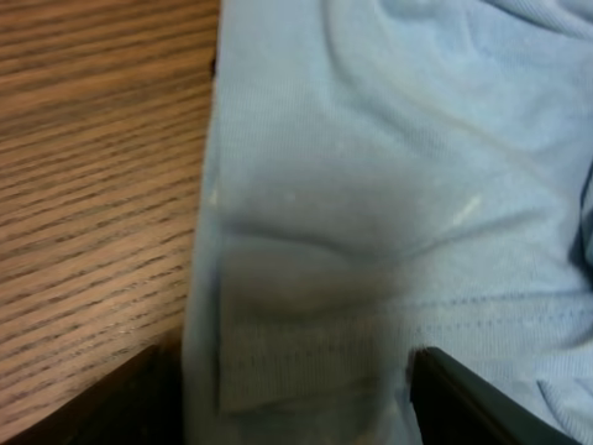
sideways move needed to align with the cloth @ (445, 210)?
Right: 3.9 centimetres
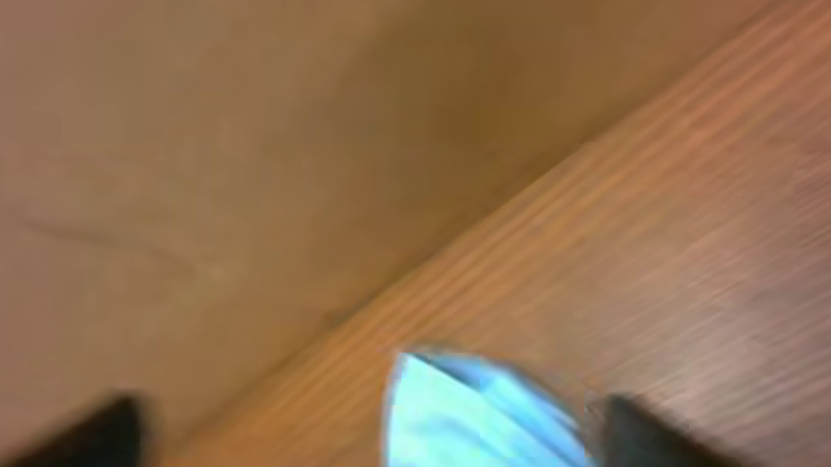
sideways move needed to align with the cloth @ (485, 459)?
Right: 5.9 centimetres
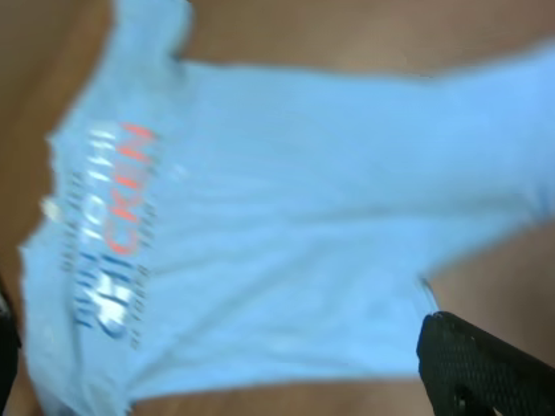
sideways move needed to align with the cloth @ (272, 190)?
Right: 6.1 centimetres
